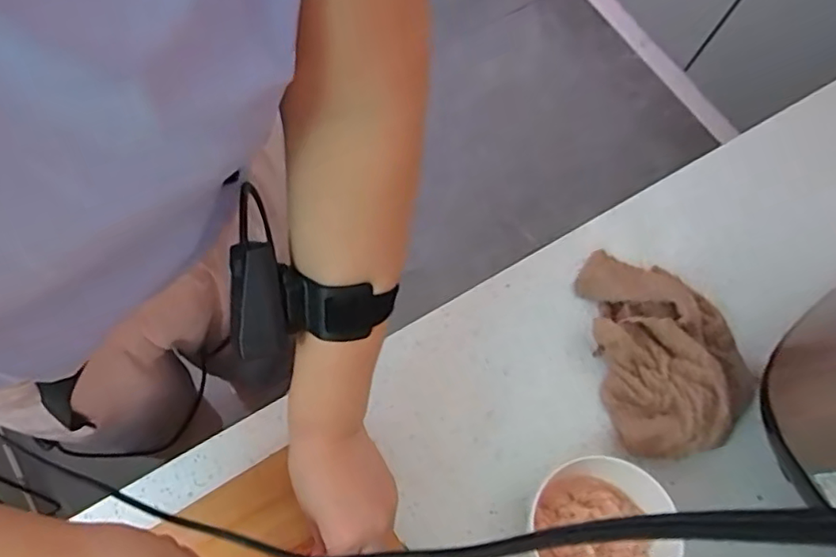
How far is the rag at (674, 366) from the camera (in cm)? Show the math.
Edges: (600, 249), (687, 456)
Real size: about 20.7 cm
Apparent size = sqrt((687 - 600)^2 + (456 - 249)^2) = 225 px
Focal length: about 600 px
Distance = focal length * real size / apparent size = 600 * 20.7 / 225 = 55.2 cm
